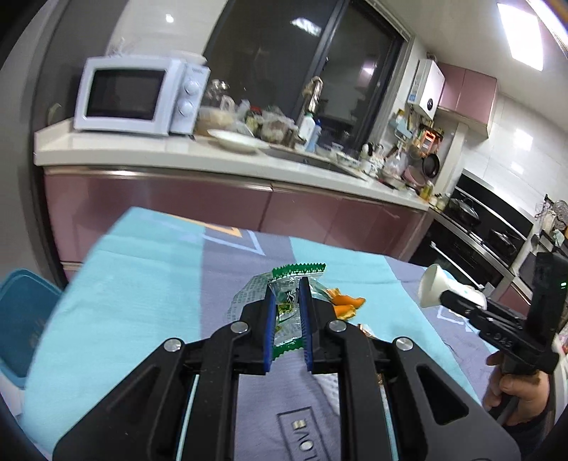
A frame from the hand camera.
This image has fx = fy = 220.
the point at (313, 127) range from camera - 120.3 cm
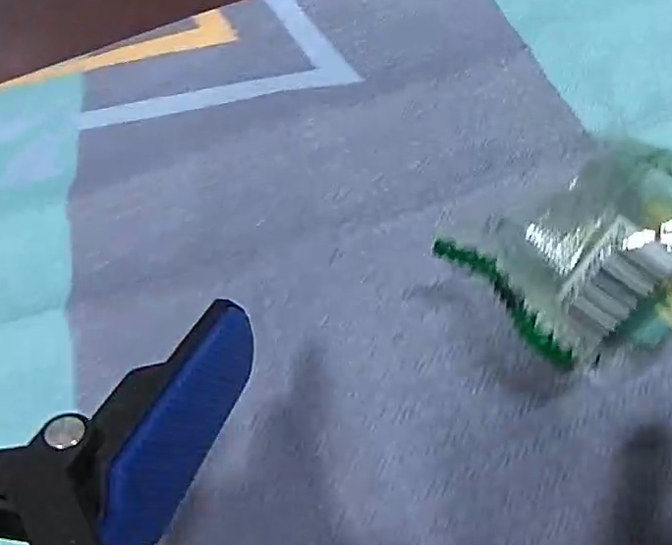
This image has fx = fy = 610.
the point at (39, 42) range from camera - 40.8 cm
